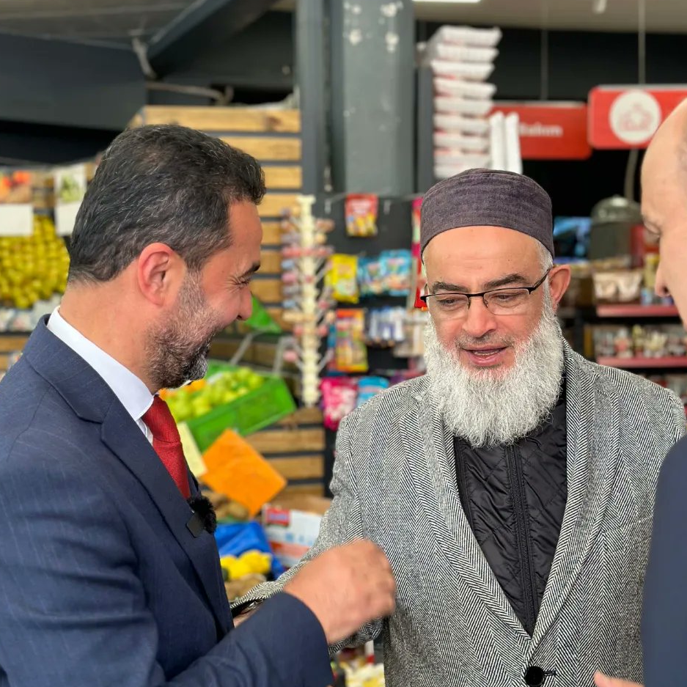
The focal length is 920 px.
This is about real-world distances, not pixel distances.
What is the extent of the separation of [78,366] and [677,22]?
11.2 m

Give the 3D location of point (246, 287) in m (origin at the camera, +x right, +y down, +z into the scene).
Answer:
(-0.17, -0.10, 1.66)

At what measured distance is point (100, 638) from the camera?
3.77 ft

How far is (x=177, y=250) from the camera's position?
4.84 ft

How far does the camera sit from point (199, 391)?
15.4 ft

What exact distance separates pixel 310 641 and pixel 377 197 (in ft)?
13.8

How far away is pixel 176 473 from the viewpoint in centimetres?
167

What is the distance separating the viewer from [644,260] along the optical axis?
25.3ft

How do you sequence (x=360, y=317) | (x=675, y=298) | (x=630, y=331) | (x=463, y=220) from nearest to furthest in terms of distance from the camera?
1. (x=675, y=298)
2. (x=463, y=220)
3. (x=360, y=317)
4. (x=630, y=331)

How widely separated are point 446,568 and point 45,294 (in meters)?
6.32

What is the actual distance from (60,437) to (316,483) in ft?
12.2

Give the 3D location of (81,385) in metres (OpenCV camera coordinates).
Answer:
(-0.40, 0.06, 1.38)

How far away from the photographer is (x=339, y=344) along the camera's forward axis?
512cm

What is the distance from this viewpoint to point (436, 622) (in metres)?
1.91

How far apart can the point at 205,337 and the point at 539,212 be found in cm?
95

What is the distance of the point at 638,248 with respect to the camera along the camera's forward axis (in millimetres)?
7933

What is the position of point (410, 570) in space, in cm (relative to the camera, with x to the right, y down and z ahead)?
(14, 49, 196)

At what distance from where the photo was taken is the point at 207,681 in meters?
1.20

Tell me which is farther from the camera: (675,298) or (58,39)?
(58,39)

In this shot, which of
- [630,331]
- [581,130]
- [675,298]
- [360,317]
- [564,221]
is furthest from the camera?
[564,221]

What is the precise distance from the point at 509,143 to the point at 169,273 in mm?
4468

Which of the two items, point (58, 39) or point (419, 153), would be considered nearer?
point (419, 153)
